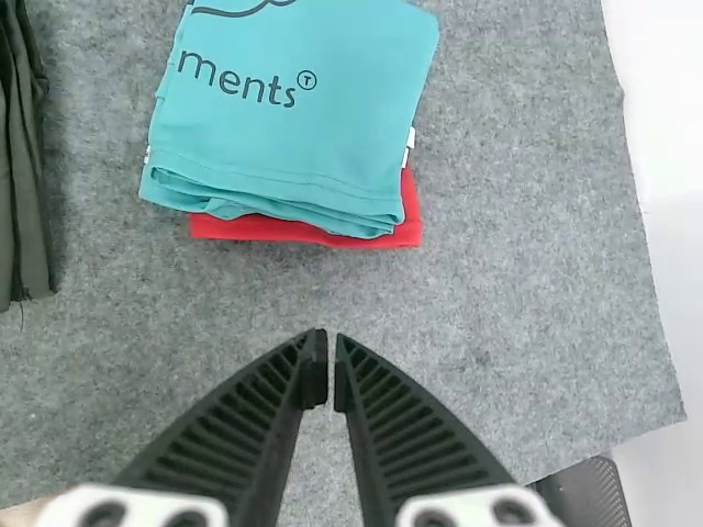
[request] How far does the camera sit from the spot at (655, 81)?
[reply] 439 mm
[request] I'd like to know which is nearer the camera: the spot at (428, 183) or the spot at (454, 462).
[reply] the spot at (454, 462)
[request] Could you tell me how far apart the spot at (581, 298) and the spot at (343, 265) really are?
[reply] 211 mm
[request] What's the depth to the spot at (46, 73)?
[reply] 274 mm
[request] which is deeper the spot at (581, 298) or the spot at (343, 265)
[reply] the spot at (581, 298)
